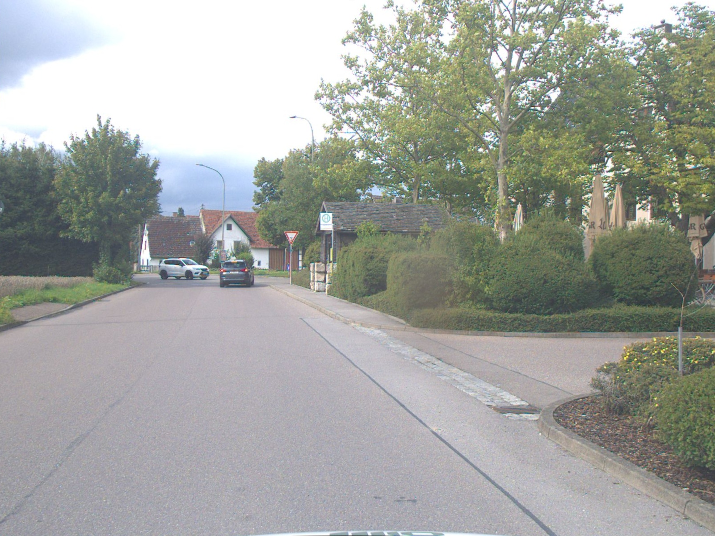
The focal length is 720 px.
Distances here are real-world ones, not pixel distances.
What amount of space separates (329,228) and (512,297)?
46.6 ft

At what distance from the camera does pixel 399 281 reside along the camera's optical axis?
1714 cm

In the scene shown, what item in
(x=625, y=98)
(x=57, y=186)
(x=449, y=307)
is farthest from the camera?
(x=57, y=186)

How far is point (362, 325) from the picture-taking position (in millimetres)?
17557

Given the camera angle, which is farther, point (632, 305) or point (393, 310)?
point (393, 310)

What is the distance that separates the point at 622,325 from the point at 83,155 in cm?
3421

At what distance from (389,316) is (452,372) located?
26.9 feet

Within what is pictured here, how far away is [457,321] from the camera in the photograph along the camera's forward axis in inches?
617

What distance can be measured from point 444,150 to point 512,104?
1000 cm

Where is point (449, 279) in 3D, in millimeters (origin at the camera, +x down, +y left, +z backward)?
(255, -2089, -16403)

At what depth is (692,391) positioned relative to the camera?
16.0ft

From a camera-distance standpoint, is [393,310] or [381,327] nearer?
[381,327]

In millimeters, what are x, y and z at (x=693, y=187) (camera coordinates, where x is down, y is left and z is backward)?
(-2545, -11201, -24177)

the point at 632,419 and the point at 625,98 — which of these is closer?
the point at 632,419

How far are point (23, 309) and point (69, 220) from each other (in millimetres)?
25077

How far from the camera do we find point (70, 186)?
43.0 m

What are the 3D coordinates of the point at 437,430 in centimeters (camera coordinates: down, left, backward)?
(143, -74, -669)

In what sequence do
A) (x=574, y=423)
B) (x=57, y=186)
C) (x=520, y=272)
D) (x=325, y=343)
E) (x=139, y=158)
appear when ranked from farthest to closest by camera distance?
(x=139, y=158) → (x=57, y=186) → (x=520, y=272) → (x=325, y=343) → (x=574, y=423)

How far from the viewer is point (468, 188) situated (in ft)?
128

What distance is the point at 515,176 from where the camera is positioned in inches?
927

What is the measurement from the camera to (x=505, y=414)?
7.43 m

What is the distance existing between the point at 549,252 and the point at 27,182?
127 ft

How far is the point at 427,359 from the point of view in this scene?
38.6 feet
